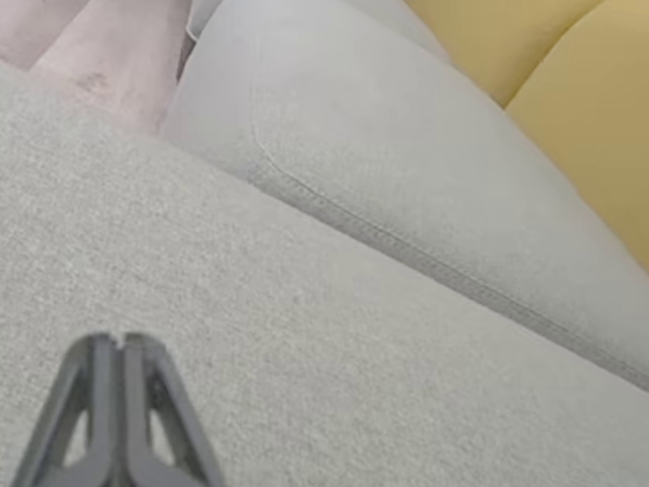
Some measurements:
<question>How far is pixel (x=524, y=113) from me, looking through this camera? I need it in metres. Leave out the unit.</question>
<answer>1.69</answer>
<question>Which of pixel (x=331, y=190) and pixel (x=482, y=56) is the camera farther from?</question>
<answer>pixel (x=482, y=56)</answer>
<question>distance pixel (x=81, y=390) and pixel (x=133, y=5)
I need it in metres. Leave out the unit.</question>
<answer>2.30</answer>
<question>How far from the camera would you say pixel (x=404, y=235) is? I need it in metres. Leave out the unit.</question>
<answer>0.70</answer>
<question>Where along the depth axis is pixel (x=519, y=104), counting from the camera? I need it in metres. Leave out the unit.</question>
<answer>1.73</answer>
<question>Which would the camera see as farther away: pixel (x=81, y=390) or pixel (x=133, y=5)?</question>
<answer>pixel (x=133, y=5)</answer>
